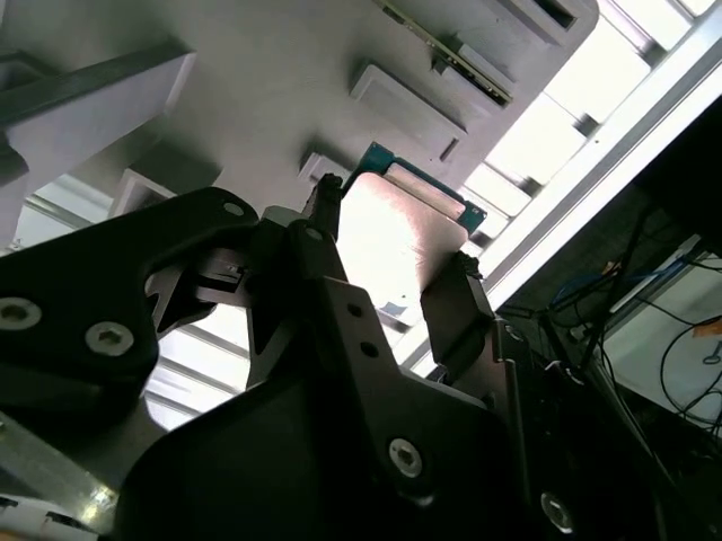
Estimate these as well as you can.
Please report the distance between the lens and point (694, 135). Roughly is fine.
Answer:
100 centimeters
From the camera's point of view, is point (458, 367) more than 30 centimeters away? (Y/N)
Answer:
N
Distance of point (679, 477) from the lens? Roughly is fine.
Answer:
155 centimeters
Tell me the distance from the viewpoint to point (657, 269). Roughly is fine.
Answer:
97 centimeters
